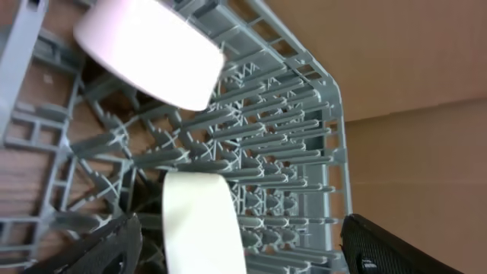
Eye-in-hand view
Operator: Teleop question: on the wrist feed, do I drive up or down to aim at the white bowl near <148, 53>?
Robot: up
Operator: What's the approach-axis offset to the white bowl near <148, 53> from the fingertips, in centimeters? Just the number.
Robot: 10.4
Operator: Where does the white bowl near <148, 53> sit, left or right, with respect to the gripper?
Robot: left
